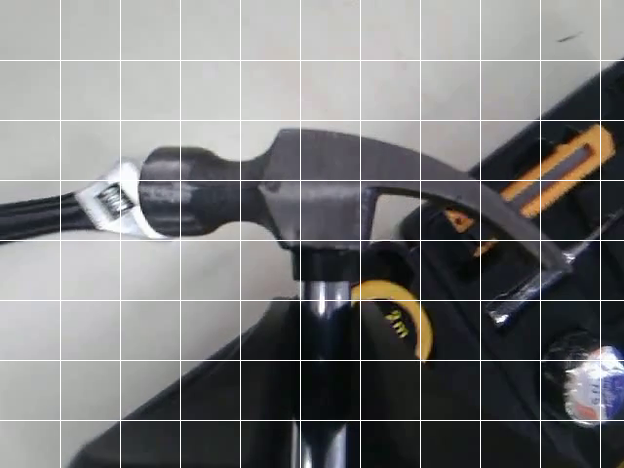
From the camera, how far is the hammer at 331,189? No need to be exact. The camera is 10 centimeters from the hammer at 331,189.
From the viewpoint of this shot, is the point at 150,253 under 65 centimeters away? Yep
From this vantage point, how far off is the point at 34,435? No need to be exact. The depth is 25 centimeters.
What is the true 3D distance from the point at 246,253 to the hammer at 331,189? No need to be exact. Around 19 centimeters.
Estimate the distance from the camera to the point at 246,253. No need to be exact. It's 28 centimeters away.
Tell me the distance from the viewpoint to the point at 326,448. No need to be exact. It's 11 centimeters away.
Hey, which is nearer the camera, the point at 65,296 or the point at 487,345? The point at 65,296 is closer to the camera.
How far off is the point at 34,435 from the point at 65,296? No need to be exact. Roughly 7 centimeters in a straight line.
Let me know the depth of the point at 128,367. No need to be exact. The point at 128,367 sits about 26 centimeters away.
